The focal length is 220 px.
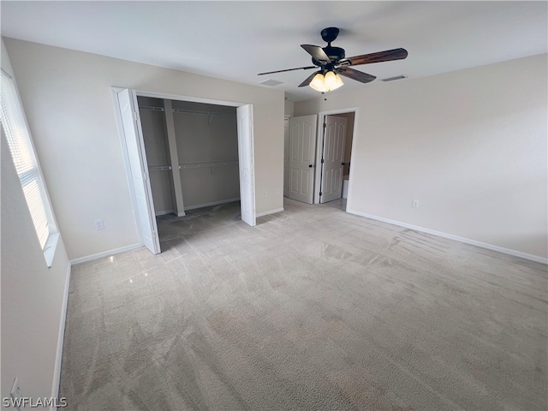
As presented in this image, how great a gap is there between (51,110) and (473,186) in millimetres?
5299

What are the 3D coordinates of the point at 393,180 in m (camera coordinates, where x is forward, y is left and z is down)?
(3.86, -2.14, -0.45)

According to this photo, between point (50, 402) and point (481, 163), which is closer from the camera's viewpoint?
point (50, 402)

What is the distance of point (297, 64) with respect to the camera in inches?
109

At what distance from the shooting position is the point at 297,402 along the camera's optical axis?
1.28 m

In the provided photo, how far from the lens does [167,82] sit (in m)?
2.91

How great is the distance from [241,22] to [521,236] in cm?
413

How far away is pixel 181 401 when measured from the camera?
4.23ft

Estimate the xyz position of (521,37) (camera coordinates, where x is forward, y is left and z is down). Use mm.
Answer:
(2043, -2349, -1594)

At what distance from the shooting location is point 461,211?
3.22m

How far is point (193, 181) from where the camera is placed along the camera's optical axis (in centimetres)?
482

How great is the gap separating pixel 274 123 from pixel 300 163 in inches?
55.6

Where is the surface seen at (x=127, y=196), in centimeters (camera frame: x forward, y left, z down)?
(291, 198, -12)

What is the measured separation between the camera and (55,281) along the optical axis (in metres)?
1.86

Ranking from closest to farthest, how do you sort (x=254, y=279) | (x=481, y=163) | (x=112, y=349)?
(x=112, y=349) < (x=254, y=279) < (x=481, y=163)

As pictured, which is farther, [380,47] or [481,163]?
[481,163]

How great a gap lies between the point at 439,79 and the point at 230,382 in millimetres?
4333

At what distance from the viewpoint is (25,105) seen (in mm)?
2158

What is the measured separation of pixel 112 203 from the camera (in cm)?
282

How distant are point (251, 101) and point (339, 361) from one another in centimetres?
384

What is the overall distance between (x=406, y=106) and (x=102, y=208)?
4695 millimetres

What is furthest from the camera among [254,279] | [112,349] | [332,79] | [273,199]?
[273,199]

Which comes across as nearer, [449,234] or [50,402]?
[50,402]
